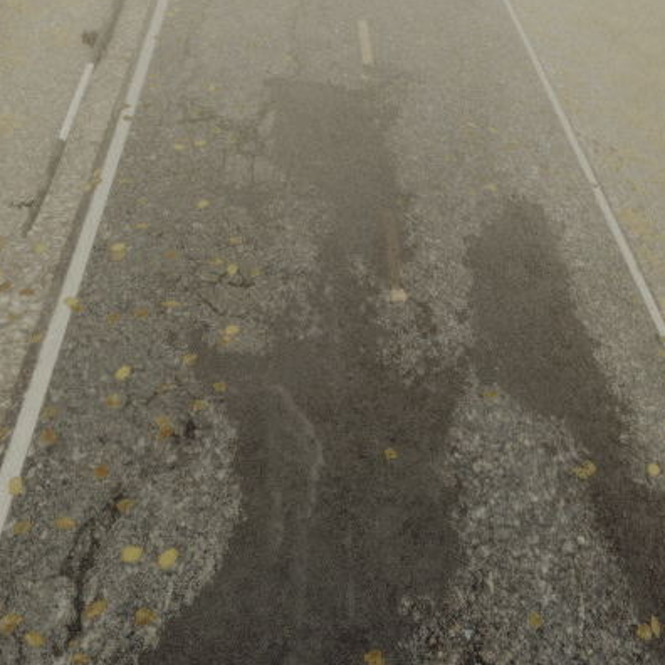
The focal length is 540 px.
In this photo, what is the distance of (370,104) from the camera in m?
8.26

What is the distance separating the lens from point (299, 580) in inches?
188

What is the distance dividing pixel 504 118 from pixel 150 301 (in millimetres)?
6610

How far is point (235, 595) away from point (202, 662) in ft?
1.54

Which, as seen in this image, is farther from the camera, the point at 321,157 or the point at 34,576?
the point at 321,157

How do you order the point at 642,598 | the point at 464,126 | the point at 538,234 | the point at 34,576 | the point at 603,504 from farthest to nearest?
the point at 464,126 > the point at 538,234 > the point at 603,504 > the point at 642,598 > the point at 34,576

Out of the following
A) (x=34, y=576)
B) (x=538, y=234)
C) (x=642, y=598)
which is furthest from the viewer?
(x=538, y=234)

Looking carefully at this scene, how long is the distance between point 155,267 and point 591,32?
1163cm

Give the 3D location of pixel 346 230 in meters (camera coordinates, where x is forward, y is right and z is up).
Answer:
(6.81, 0.20, 1.34)

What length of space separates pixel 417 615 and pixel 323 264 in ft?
12.1

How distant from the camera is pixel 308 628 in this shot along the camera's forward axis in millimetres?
4616

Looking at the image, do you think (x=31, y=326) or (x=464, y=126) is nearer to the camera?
(x=31, y=326)

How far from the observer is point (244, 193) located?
6.91 metres

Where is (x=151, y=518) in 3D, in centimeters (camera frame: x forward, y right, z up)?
(490, -151, -152)

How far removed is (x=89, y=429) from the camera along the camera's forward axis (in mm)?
5222

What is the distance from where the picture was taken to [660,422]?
615 centimetres

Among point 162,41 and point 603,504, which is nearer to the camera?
point 603,504

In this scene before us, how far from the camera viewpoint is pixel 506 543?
5155 millimetres

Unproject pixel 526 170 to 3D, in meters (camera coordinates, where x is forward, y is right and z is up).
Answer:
(8.10, 3.09, 2.60)

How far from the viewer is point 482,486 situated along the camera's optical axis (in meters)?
5.39

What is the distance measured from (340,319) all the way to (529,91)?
6.58 metres

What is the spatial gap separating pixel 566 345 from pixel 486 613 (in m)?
3.14

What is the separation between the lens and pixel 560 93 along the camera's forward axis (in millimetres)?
9746
